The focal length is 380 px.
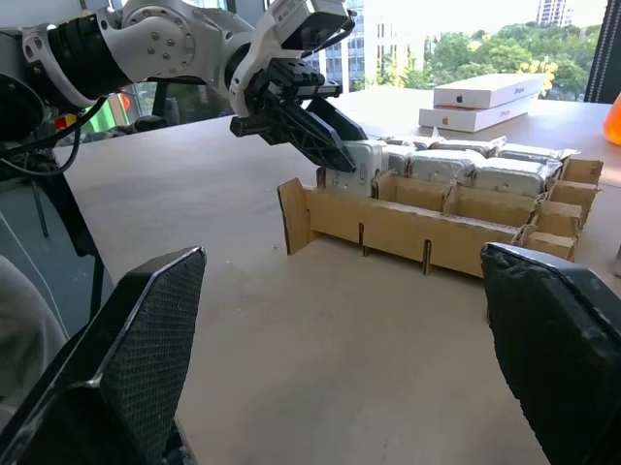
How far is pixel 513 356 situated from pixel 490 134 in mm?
521

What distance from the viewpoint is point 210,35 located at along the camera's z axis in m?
0.291

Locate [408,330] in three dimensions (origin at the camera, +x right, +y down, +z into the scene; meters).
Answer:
(0.053, 0.050, 0.193)

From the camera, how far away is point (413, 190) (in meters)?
0.275

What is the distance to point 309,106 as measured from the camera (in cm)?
29.7

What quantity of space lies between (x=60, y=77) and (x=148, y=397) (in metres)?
0.299

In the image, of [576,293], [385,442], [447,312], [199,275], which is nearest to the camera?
[576,293]

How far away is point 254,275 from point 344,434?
12.8cm

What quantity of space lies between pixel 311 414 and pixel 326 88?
0.232 meters

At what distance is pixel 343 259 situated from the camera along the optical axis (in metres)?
0.261

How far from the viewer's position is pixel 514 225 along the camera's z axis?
0.238 metres

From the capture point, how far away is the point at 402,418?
148mm

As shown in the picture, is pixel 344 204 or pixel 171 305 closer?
pixel 171 305

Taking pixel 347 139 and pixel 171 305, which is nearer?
pixel 171 305

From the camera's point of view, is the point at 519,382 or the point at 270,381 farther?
the point at 270,381

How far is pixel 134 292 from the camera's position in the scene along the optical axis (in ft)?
0.231

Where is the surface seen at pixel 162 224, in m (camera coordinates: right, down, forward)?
(-0.127, -0.007, 0.340)

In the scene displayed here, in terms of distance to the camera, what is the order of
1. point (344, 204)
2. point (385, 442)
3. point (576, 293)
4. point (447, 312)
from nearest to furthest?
1. point (576, 293)
2. point (385, 442)
3. point (447, 312)
4. point (344, 204)

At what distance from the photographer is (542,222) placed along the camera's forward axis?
9.00 inches

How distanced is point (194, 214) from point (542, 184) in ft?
0.908

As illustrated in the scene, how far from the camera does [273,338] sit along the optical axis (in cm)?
19.5

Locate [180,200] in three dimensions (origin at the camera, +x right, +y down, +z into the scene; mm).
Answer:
(-127, -33, 391)
